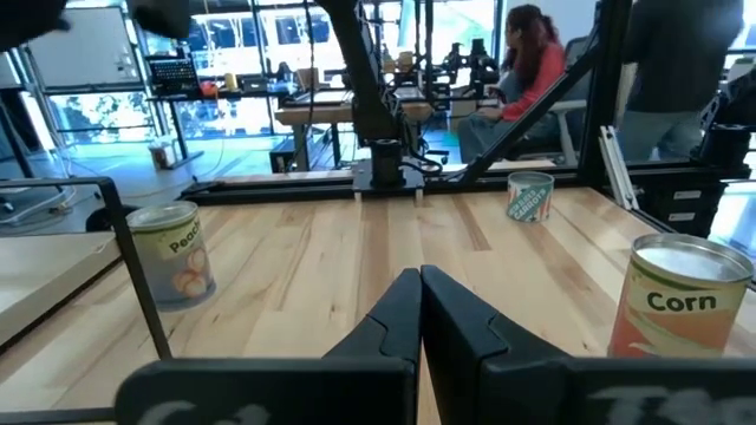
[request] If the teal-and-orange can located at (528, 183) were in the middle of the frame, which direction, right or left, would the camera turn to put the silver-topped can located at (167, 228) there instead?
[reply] left
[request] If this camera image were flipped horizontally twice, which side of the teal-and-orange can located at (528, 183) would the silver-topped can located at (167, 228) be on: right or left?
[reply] left
